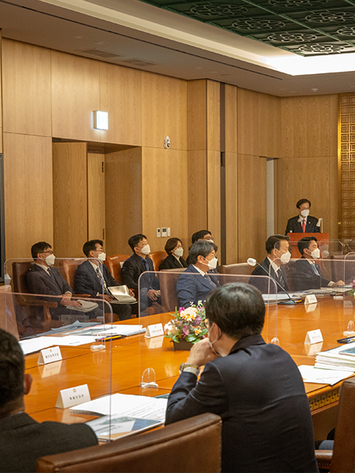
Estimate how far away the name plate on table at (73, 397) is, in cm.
247.3
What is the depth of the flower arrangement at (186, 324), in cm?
345.9
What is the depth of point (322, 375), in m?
3.137
